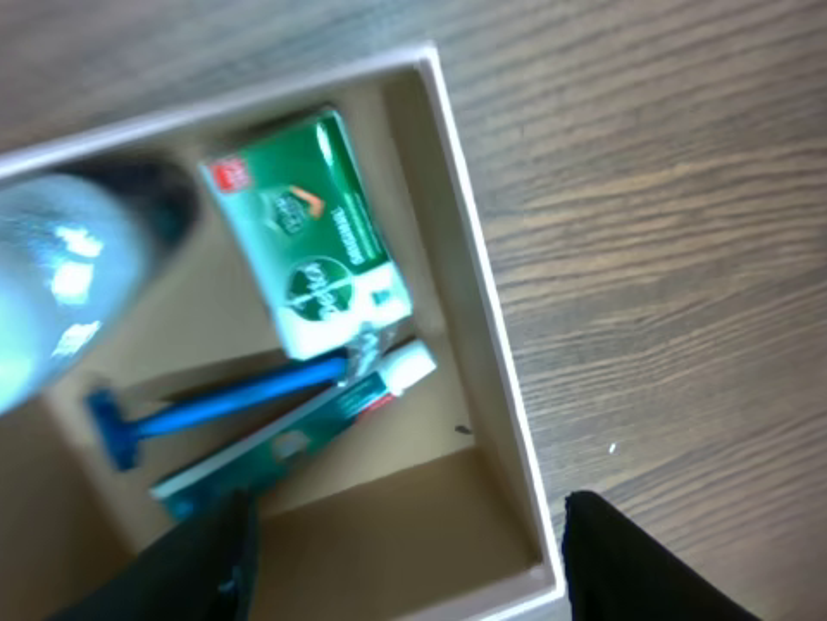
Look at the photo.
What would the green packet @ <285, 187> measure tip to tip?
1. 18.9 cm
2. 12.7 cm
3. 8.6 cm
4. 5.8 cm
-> 3
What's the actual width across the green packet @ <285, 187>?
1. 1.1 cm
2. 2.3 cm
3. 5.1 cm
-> 3
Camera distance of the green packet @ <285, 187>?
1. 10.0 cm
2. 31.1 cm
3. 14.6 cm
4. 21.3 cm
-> 4
